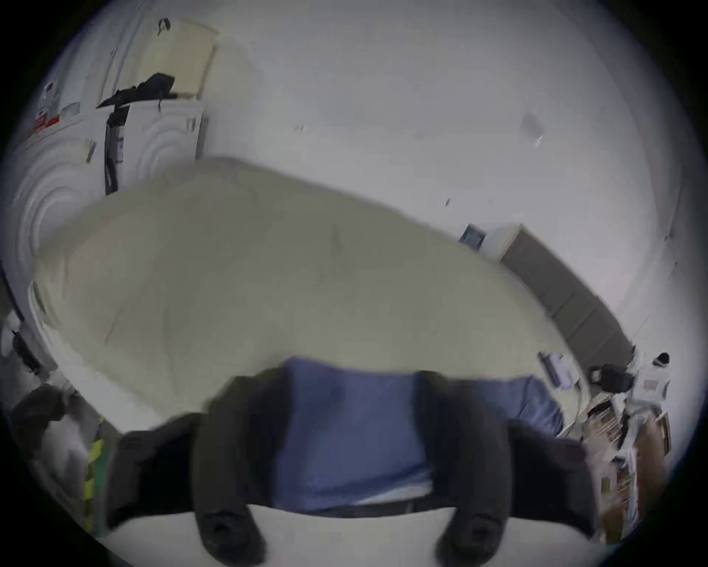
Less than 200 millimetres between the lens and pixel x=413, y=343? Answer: No.
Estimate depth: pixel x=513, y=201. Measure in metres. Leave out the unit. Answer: 1.106
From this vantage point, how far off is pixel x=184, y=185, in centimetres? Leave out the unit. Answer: 51.8
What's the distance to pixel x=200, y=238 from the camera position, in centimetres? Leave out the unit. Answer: 36.9
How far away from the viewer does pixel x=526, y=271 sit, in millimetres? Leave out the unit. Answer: 1013
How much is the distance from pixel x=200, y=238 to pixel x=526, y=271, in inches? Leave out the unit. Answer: 60.7
